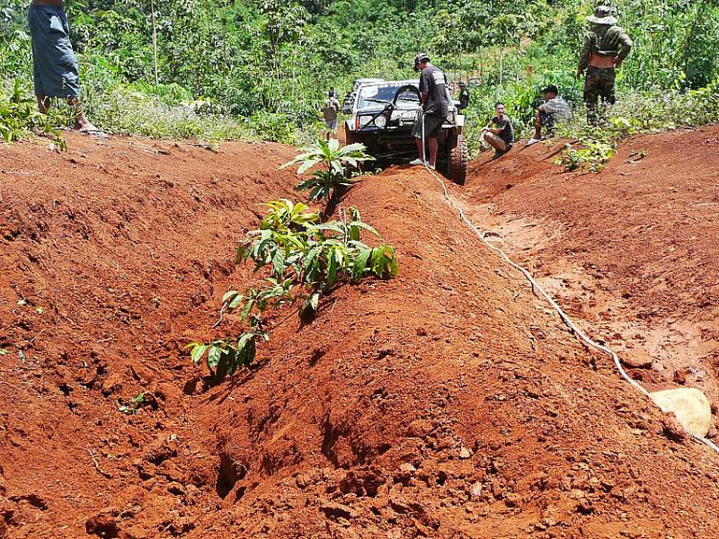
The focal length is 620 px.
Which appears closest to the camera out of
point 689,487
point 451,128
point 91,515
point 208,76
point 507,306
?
point 689,487

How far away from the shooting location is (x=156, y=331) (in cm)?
410

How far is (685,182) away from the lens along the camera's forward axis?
6.09 meters

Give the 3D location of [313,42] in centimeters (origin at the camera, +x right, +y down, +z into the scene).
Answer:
(-188, -915, 2489)

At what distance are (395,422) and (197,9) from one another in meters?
22.5

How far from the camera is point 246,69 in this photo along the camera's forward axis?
19125 mm

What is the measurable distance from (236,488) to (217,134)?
8111 millimetres

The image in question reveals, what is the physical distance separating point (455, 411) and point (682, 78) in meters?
11.0

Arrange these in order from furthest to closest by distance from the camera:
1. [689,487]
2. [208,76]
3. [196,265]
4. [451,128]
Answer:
[208,76] > [451,128] > [196,265] > [689,487]

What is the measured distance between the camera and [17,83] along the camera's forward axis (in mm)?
6102

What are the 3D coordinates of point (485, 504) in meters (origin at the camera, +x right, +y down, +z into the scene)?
(0.43, 0.80, 2.10)

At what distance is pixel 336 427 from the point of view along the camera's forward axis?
2.63 m

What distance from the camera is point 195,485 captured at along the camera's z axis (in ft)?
9.52

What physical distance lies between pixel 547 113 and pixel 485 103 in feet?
16.6

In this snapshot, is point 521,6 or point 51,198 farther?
point 521,6

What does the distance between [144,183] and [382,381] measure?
12.2 feet

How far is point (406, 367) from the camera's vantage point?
9.13 ft

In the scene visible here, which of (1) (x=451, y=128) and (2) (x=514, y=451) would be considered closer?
(2) (x=514, y=451)

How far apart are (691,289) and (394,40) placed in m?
36.5

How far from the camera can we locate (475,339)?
124 inches

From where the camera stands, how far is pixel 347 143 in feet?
31.2

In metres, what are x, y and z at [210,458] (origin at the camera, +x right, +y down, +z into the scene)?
(-0.73, 0.92, 3.01)

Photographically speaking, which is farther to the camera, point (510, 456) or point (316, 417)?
point (316, 417)
